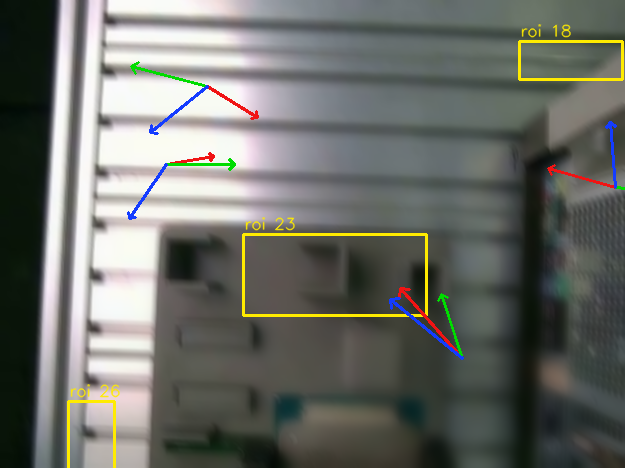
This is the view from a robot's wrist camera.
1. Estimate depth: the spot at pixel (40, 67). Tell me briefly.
The camera is 1249 mm from the spot at pixel (40, 67).
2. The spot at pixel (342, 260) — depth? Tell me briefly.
Around 343 mm.
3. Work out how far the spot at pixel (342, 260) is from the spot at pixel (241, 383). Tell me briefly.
Best guess: 122 mm.
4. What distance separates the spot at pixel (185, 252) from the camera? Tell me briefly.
Somewhere near 380 mm.
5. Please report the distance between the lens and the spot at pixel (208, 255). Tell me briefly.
About 385 mm.
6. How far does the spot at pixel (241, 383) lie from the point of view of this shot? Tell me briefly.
About 374 mm.
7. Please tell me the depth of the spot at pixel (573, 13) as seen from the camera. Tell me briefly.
Maybe 404 mm.
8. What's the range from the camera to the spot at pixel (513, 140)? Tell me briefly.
I'd estimate 397 mm.
